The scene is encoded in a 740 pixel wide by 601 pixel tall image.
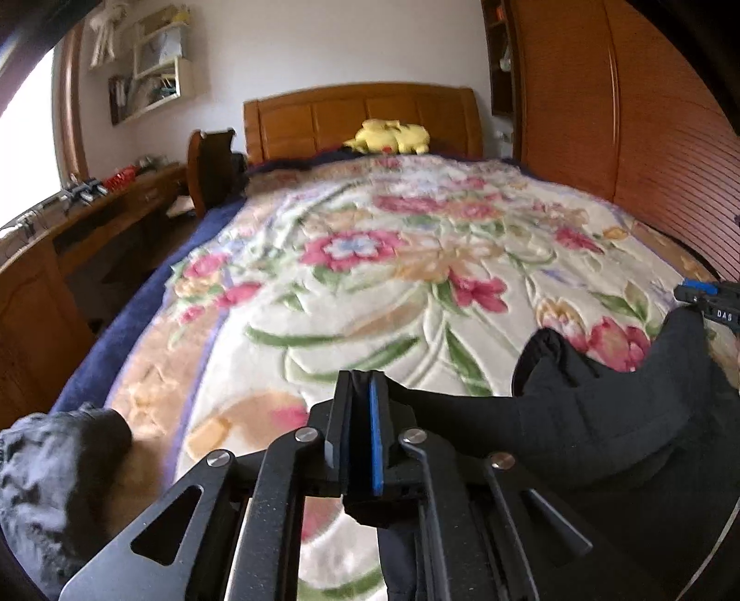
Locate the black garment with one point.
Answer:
(615, 425)

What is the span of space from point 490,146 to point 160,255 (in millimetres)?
1920

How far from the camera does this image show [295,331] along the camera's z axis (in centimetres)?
32.7

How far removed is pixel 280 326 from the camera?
1.113 ft

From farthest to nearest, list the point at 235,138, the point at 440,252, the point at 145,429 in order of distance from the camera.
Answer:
1. the point at 235,138
2. the point at 440,252
3. the point at 145,429

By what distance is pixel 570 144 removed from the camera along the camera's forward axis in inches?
32.54

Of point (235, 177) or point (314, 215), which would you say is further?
point (235, 177)

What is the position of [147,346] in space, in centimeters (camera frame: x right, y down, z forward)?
(-30.4, 5.0, 32.1)

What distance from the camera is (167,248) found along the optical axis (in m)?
0.86

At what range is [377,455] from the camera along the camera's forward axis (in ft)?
0.23

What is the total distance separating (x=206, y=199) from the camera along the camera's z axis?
878 mm

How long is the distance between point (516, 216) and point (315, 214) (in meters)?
0.52

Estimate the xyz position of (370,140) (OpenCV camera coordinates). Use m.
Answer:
(0.043, -0.830, 1.214)

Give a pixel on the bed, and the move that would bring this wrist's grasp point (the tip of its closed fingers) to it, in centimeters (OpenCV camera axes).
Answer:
(352, 285), offset (-1.2, -7.0, 27.0)

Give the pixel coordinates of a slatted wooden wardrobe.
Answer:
[624, 116]

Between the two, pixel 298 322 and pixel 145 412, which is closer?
pixel 145 412

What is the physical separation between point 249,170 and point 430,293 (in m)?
1.26

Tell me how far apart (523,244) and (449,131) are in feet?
4.36

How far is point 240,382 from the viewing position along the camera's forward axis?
0.27m

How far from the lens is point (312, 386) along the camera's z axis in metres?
0.26
